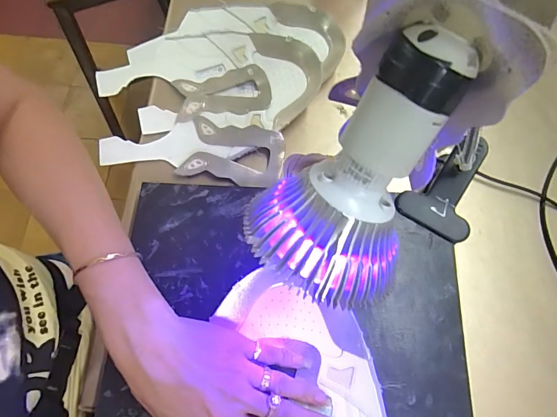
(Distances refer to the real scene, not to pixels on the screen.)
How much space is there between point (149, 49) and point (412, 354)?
439mm

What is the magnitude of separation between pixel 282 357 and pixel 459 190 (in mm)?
231

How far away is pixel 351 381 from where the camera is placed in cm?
30.3

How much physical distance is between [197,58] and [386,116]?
0.351 m

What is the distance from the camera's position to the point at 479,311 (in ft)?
1.191

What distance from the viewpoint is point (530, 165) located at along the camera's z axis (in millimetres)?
436

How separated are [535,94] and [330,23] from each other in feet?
0.822

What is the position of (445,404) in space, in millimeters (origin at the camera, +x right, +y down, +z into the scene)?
(139, 163, 307)

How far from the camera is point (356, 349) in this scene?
30.4 centimetres

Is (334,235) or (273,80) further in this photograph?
(273,80)

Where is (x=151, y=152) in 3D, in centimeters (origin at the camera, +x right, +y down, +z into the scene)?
(-13.8, -6.0, 40.0)

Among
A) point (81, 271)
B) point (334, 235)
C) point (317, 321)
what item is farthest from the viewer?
point (317, 321)

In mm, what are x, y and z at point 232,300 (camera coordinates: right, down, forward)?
(-40, 79, 315)

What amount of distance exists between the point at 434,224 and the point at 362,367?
15.2cm

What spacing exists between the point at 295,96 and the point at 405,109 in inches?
11.37

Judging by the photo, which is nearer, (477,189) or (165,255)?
(165,255)

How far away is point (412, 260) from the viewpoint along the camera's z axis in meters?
0.348

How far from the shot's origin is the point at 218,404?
25.7cm

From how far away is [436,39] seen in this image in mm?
138

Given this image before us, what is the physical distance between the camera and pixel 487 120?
160 millimetres

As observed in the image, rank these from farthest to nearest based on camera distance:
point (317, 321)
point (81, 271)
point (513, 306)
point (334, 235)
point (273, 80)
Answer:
point (273, 80), point (513, 306), point (317, 321), point (81, 271), point (334, 235)

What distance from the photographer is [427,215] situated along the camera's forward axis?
0.359 m

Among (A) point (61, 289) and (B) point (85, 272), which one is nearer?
(B) point (85, 272)
